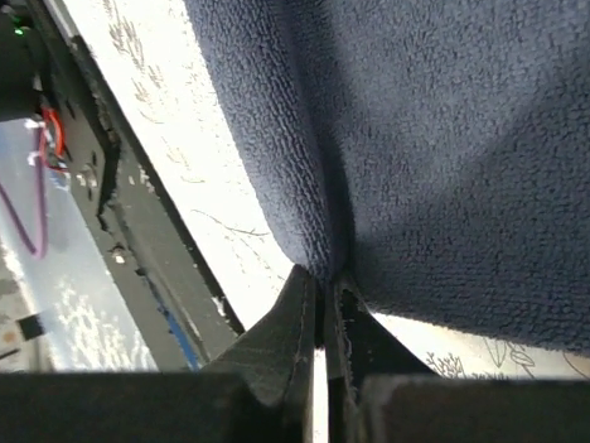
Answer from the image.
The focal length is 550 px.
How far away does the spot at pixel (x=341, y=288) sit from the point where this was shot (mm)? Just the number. 120
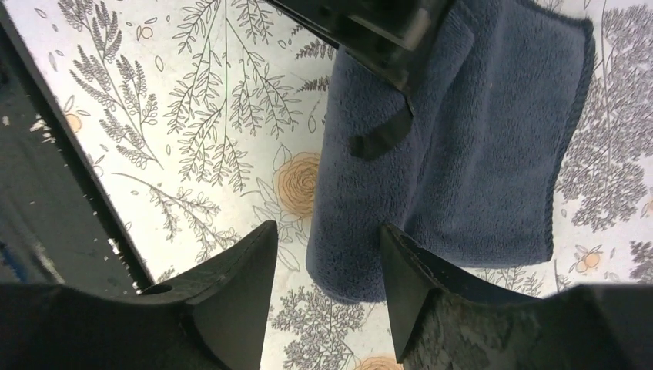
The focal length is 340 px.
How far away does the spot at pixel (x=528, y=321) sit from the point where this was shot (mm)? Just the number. 42
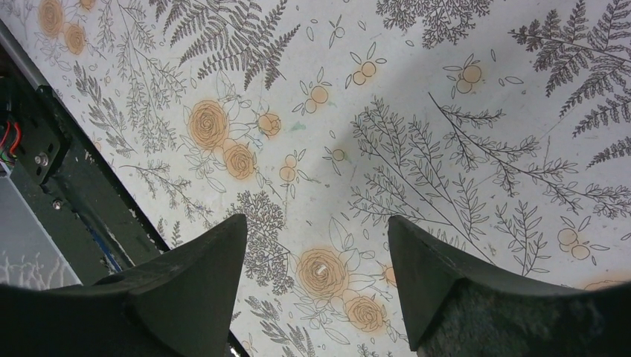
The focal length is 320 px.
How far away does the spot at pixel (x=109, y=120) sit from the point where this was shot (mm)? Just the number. 301
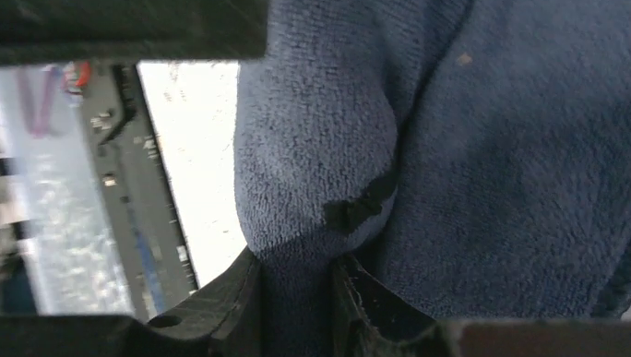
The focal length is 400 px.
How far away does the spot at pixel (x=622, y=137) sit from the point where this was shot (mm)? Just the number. 97
